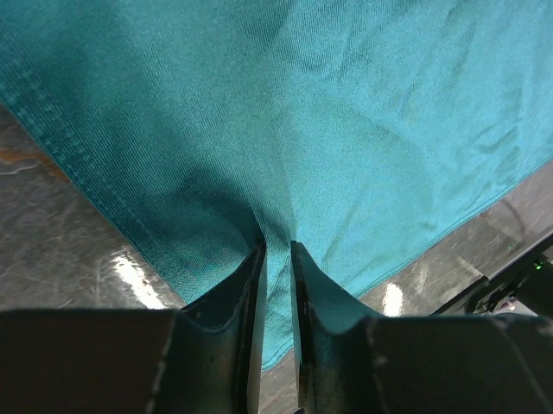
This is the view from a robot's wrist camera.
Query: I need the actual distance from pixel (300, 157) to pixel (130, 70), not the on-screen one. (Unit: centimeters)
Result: 7 cm.
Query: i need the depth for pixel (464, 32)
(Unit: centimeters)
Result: 14 cm.
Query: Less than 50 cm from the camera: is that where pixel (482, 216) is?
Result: Yes.
